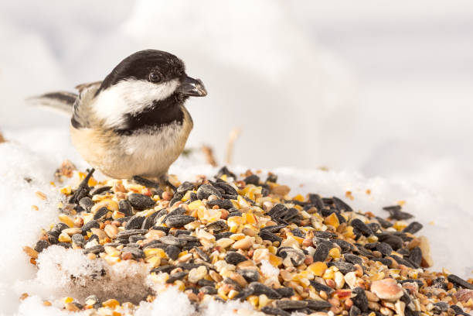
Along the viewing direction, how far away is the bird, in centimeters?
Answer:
About 27.5 cm.
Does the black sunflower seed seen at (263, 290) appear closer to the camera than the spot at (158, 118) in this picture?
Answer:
Yes.
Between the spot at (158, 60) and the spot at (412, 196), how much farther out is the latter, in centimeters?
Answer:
About 9.7 cm.
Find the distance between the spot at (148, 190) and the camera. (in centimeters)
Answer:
About 30.4 cm.
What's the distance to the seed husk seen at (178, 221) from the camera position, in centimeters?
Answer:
About 26.8 cm.
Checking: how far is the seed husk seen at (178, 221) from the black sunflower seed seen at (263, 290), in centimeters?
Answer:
About 4.3 cm.
